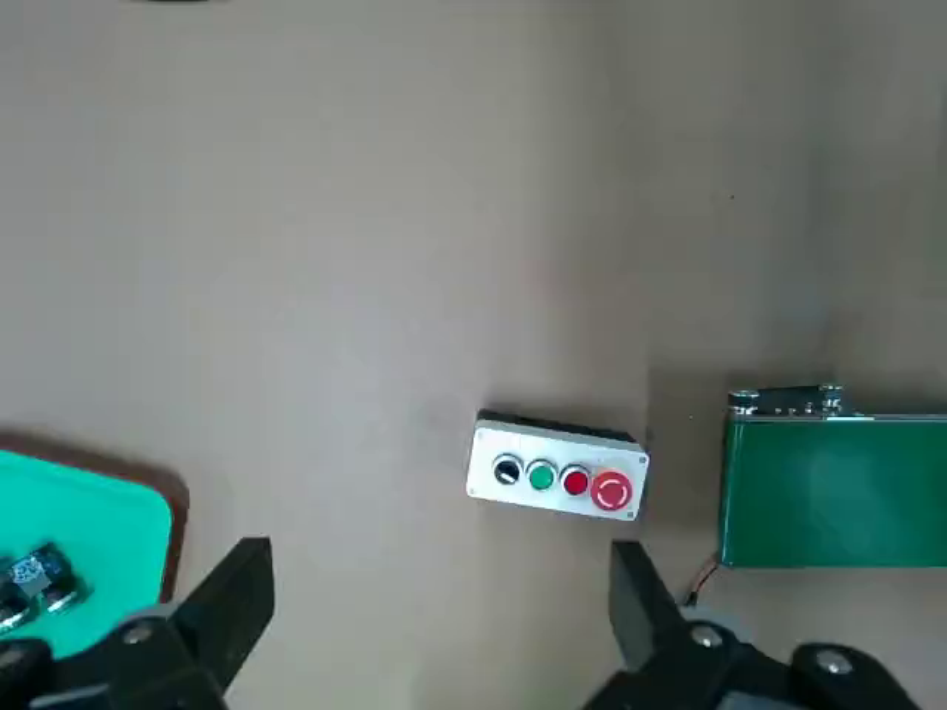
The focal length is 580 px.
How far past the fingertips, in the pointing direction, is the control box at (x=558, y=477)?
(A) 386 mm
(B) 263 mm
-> A
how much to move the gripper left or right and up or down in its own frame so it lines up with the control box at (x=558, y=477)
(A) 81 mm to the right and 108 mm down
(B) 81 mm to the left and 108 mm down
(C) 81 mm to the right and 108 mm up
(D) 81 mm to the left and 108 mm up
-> A
